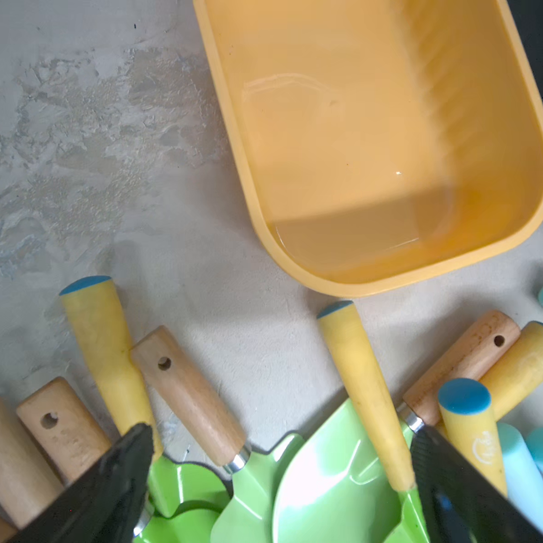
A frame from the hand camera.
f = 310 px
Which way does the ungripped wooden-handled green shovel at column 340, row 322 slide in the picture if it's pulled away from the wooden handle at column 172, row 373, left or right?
right
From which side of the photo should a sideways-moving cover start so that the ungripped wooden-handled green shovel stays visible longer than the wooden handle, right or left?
left
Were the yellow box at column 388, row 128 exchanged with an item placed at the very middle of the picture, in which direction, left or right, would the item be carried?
right
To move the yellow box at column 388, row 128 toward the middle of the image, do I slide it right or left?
left
